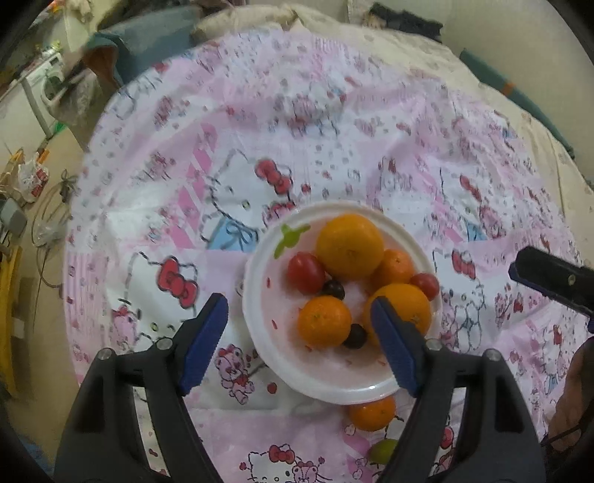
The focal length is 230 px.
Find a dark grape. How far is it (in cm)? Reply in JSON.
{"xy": [355, 336], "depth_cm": 18.3}
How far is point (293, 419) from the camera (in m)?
0.153
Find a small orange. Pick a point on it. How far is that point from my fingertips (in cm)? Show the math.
Where the fingertips would meet: pixel (298, 297), depth ≈ 13.1 cm
Small orange: pixel (325, 321), depth ≈ 17.1 cm
Forward = object depth - fingertip depth = 17.1 - 13.1 = 4.0 cm
Right of the fingertips ≈ 2.1 cm
Down from the fingertips ≈ 3.1 cm
Total distance = √(forward² + right² + down²) = √(4.0² + 2.1² + 3.1²) = 5.5 cm
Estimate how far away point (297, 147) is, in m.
0.290
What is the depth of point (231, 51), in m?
0.324
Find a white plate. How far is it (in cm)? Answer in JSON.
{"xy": [260, 334], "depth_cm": 16.6}
